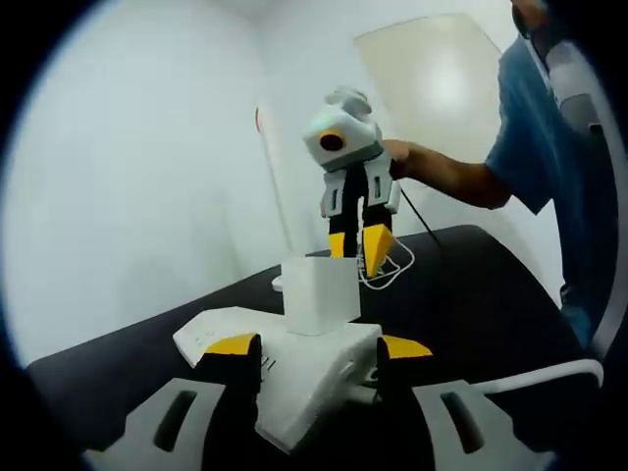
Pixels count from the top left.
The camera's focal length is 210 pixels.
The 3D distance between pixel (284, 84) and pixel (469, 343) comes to 1168 mm.
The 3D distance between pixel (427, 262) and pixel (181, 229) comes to 611 mm.
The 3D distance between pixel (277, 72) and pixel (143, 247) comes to 1056 mm.
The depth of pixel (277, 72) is 832 mm.
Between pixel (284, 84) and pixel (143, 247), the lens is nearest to pixel (143, 247).
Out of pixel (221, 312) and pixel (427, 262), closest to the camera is pixel (221, 312).
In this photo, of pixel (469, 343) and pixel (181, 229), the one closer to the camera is pixel (469, 343).
